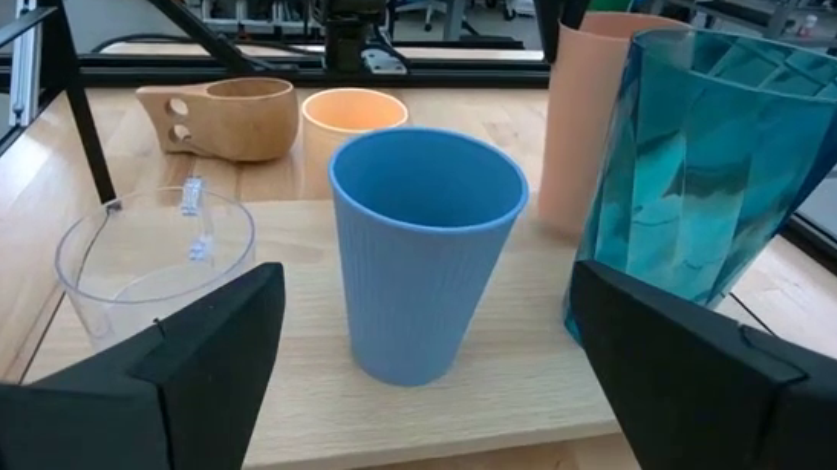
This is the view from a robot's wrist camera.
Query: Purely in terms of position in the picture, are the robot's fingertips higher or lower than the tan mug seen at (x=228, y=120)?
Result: lower
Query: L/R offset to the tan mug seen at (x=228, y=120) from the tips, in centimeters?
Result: left 15.1 cm
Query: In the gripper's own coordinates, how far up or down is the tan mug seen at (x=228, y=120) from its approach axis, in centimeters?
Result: down 3.9 cm
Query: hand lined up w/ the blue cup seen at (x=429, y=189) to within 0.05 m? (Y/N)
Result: Y
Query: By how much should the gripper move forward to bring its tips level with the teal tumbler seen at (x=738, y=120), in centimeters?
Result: 7.5 cm
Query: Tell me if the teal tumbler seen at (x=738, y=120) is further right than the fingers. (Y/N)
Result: Y
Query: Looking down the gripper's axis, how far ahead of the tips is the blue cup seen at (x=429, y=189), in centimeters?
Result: 13.8 cm
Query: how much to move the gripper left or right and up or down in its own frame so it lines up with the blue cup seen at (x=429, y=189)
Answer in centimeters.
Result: right 1.4 cm / down 2.8 cm
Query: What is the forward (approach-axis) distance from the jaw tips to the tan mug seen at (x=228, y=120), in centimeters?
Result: 35.8 cm
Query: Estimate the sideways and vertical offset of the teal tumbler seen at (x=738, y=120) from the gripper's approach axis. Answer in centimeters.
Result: right 11.5 cm / up 2.0 cm
